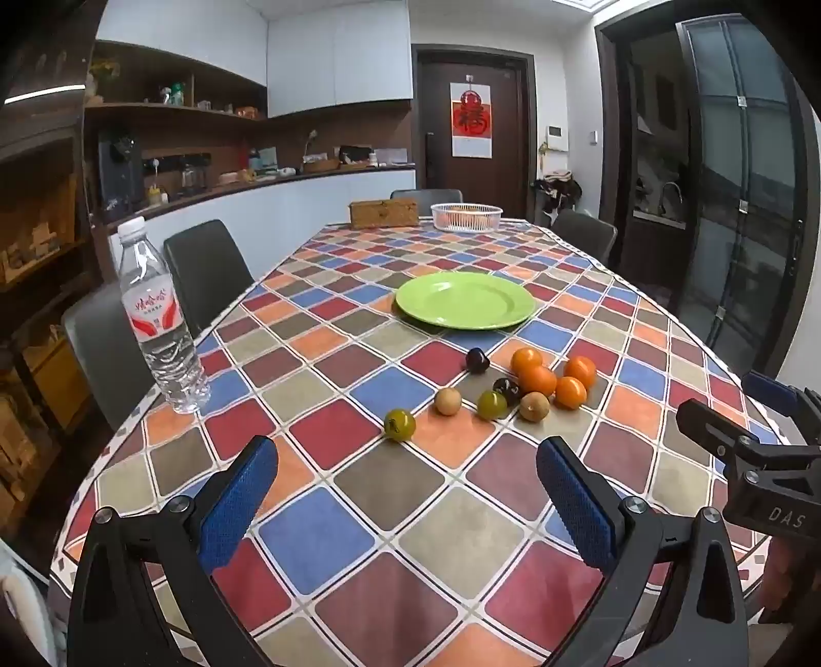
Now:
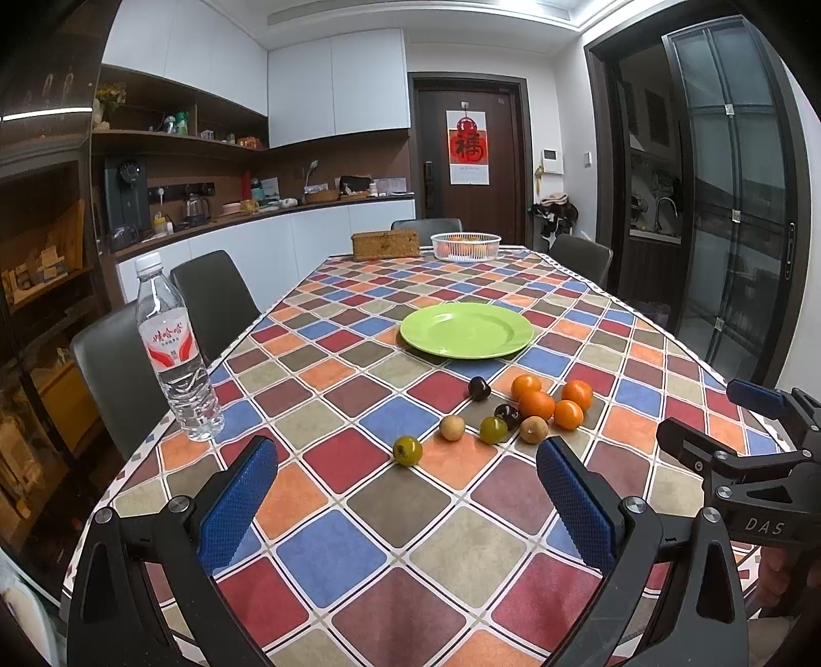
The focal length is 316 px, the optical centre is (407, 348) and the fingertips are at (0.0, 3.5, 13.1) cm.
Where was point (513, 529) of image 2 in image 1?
[510, 514]
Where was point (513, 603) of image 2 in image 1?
[508, 594]
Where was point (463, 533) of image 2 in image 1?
[457, 516]
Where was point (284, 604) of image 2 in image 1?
[266, 589]
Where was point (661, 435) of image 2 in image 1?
[681, 417]
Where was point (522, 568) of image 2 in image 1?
[518, 557]
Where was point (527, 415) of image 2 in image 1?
[527, 391]
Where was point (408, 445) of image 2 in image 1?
[401, 419]
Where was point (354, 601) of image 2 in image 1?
[339, 588]
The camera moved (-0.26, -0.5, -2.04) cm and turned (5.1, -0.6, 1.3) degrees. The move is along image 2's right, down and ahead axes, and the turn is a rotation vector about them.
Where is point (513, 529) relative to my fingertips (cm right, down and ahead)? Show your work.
Same point in image 1: (510, 514)
Lens distortion: too large to triangulate
Estimated depth ≈ 21.1 cm
Right of the camera ≈ 8.4 cm
Down from the camera ≈ 14.4 cm
From the fingertips = (right, down, depth) − fingertips = (8.4, 14.4, 21.1) − (0.0, 3.5, 13.1) = (8.4, 10.9, 8.0) cm
Between the fingers? no
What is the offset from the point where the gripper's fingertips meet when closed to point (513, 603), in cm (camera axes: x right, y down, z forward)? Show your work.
Same point in image 1: (508, 594)
Lens distortion: too large to triangulate
Estimated depth ≈ 15.5 cm
Right of the camera ≈ 7.3 cm
Down from the camera ≈ 17.5 cm
From the fingertips = (right, down, depth) − fingertips = (7.3, 17.5, 15.5) − (0.0, 3.5, 13.1) = (7.3, 14.0, 2.4) cm
Between the fingers? no
